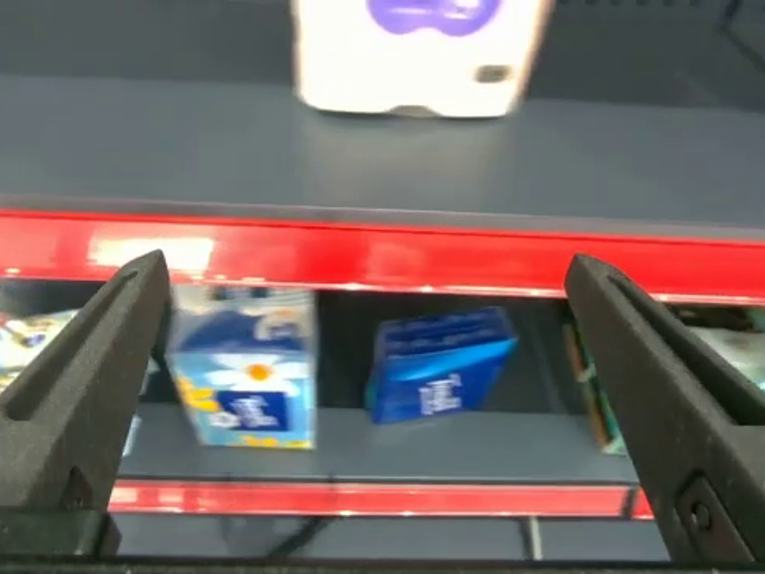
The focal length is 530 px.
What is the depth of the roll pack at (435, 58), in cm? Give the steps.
Physical size ≈ 16.4 cm
Endpoints: (294, 58), (534, 58)
Size in pixels = 534 - 294 = 240 px
Depth = focal length * physical size / size in pixels = 530 * 16.4 / 240 = 36.2 cm
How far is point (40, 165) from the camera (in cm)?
33.0
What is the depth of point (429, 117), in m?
0.375
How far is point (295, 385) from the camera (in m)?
0.544
